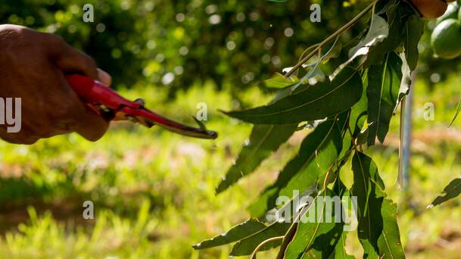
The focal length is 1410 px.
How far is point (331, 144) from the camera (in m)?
1.225
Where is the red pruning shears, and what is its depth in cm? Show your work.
Pixel: (129, 108)
Opposite edges: (67, 80), (211, 139)
Apparent size = √((211 − 67)² + (139 − 80)²) = 156 px
Physical size ≈ 13.4 cm
Distance = focal length × physical size ÷ apparent size = 1410 × 13.4 ÷ 156 = 121.1 cm
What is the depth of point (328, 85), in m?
1.130
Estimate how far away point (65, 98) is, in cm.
120.0
